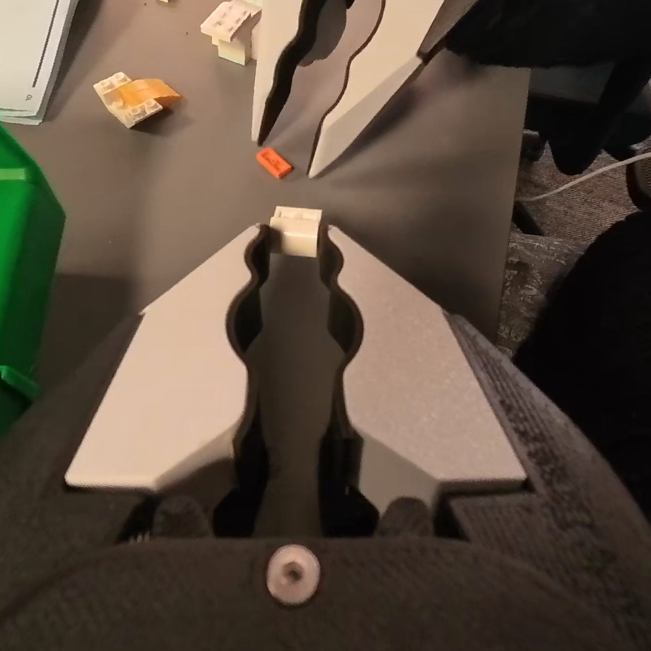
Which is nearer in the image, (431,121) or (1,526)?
(1,526)

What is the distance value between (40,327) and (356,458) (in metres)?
0.109

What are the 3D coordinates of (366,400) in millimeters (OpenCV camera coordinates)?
(7, 12, 79)

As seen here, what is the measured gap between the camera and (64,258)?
0.557 feet

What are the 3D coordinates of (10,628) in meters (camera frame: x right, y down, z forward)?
(-0.033, 0.031, 0.048)

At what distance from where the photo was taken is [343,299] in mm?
103

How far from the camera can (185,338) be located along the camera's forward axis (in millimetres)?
88

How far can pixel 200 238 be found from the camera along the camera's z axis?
0.183 metres

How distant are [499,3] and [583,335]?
187 mm

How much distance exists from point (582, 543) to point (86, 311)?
6.45 inches

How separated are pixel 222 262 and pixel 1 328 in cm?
6.0

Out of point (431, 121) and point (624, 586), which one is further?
point (431, 121)

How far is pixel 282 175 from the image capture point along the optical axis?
19.9cm

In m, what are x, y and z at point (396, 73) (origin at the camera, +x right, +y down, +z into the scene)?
(0.027, -0.098, 0.163)

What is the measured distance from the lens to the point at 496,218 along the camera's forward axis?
0.690 feet

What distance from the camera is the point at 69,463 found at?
66 millimetres

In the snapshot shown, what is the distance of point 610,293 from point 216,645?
227 mm

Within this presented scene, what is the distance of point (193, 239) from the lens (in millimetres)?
182

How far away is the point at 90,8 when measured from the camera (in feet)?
0.742

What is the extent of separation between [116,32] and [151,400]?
0.245 m
